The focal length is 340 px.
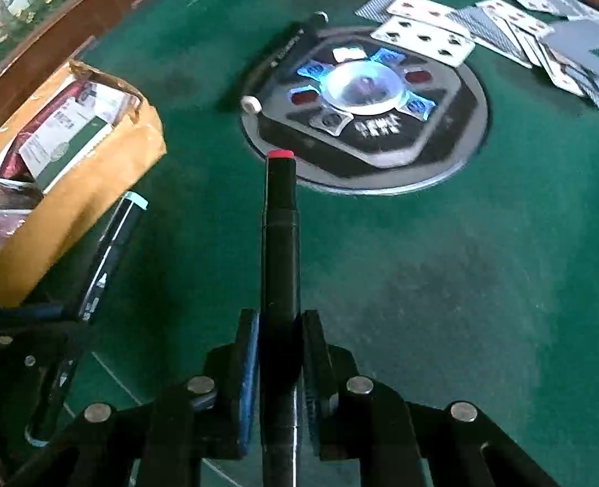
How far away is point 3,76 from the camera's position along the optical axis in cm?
62.1

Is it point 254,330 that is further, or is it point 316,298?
point 316,298

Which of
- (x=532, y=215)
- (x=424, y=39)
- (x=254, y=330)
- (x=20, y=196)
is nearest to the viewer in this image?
(x=254, y=330)

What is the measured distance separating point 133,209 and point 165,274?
5.6 centimetres

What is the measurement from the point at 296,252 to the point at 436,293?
0.085 m

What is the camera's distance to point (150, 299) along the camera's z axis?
19.2 cm

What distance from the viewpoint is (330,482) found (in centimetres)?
13.5

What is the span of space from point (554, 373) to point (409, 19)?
0.320 m

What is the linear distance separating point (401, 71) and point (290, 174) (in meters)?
0.170

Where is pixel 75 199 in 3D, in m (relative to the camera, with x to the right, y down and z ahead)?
(-0.153, -0.029, 0.197)

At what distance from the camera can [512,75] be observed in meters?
0.225

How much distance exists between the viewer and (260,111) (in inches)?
9.53

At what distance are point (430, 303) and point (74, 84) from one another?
35.7 cm

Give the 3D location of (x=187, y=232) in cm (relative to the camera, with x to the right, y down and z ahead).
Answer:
(-7.0, -0.7, 20.8)

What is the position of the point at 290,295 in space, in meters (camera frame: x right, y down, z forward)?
(-0.003, 0.018, 0.121)

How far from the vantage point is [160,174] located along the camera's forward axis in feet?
0.769

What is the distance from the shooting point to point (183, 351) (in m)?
0.175

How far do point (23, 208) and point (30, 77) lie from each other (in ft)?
3.127

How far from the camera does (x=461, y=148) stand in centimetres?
20.1

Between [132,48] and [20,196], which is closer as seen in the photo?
[20,196]

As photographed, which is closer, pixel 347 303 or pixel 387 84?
pixel 347 303

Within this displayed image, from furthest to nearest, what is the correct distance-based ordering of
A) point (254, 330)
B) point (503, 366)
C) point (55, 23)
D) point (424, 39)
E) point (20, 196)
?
1. point (55, 23)
2. point (424, 39)
3. point (20, 196)
4. point (503, 366)
5. point (254, 330)

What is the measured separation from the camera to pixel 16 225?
171mm
